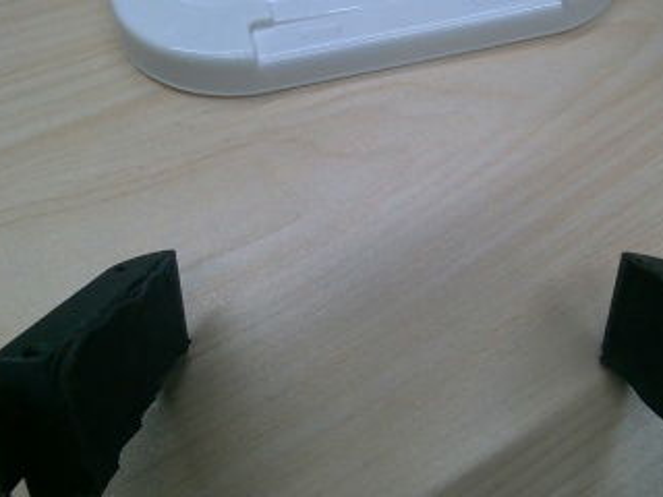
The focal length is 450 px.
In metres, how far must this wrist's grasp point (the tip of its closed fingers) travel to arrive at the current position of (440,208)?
0.022

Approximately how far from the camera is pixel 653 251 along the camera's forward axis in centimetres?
10.6

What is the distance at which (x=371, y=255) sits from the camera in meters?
0.108

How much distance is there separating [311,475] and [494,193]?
7.9cm

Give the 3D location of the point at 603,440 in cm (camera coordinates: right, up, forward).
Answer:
(5.5, -3.9, 8.7)

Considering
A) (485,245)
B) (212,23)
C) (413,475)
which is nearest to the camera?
(413,475)

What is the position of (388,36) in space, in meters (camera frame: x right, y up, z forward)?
(0.017, 0.061, 0.128)

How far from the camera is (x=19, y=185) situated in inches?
4.84

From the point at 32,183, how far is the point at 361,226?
0.291 feet

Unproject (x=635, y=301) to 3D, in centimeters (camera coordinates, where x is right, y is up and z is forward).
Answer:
(5.1, -0.9, 7.3)

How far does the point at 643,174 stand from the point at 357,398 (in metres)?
0.096

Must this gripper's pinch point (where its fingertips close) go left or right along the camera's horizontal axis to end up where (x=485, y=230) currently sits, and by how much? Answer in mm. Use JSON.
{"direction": "right", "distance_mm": 23}

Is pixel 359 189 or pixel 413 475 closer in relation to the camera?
pixel 413 475

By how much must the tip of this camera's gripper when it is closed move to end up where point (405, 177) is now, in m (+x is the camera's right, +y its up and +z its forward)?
(0.004, 0.026, 0.005)

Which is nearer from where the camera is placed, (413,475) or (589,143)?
(413,475)

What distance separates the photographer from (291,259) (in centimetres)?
10.9

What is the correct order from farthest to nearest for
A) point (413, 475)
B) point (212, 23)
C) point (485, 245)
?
point (212, 23) > point (485, 245) > point (413, 475)

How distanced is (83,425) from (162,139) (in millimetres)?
87

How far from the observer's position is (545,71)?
5.24 inches

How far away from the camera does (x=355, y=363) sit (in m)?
0.097

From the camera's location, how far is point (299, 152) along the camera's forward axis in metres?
0.123

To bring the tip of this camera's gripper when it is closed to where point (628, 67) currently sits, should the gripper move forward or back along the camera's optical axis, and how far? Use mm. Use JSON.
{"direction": "forward", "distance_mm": 20}

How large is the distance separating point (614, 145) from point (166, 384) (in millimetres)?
129

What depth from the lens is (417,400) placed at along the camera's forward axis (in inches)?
3.66

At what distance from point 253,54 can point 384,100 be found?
0.126 feet

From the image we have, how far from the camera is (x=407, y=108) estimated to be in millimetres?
129

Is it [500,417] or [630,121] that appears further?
[630,121]
